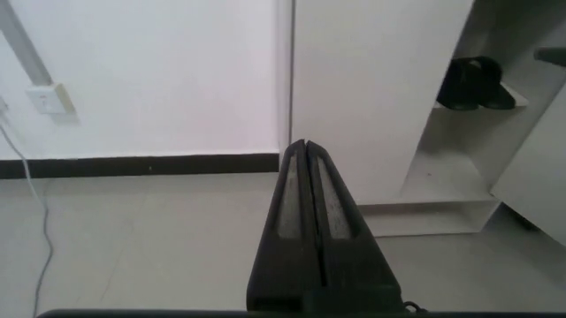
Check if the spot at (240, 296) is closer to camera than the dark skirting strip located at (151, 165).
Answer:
Yep.
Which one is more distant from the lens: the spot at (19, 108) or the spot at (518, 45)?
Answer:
The spot at (19, 108).
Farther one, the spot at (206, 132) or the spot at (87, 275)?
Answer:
The spot at (206, 132).
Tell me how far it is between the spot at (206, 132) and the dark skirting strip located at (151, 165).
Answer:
9 inches.
